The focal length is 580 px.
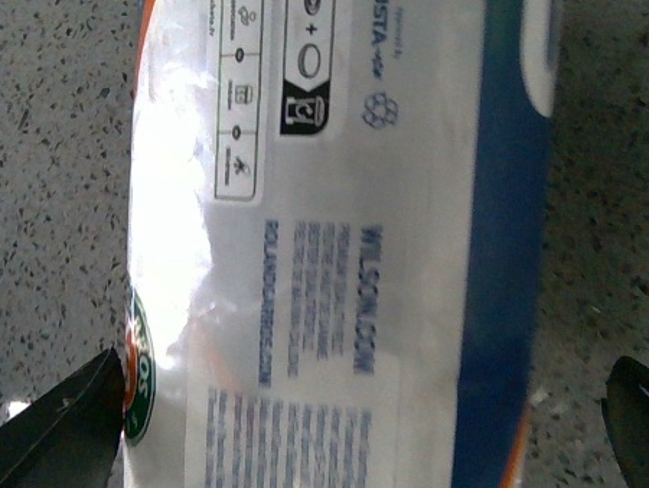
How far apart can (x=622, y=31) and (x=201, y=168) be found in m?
0.102

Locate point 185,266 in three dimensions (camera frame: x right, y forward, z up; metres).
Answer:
(-0.020, 0.080, -0.003)

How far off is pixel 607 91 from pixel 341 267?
9.1cm

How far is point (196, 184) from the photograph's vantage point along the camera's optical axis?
0.077m

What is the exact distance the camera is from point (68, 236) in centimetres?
17.4

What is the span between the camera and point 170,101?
3.11 inches

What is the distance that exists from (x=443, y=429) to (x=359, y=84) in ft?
0.146

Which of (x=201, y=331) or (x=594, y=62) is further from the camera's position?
(x=594, y=62)

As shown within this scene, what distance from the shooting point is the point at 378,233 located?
7.1 cm

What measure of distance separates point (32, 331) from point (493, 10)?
0.551ft

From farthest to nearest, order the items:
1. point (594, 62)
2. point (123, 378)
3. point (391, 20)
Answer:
1. point (594, 62)
2. point (123, 378)
3. point (391, 20)

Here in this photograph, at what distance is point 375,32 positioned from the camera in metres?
0.068

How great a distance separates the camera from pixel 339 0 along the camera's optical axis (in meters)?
0.068

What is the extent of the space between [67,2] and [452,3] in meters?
0.143

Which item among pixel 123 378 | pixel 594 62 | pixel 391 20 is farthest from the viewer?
pixel 594 62

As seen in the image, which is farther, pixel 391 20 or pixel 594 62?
pixel 594 62

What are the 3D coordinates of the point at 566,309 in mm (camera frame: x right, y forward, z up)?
(55, 133, -15)

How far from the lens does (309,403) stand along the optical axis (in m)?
0.074

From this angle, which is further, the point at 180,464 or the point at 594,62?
the point at 594,62

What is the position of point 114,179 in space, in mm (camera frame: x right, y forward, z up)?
(-62, 167, 19)

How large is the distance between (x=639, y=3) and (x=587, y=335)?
74 millimetres

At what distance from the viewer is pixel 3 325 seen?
18.4cm

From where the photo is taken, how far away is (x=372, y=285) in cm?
7.1
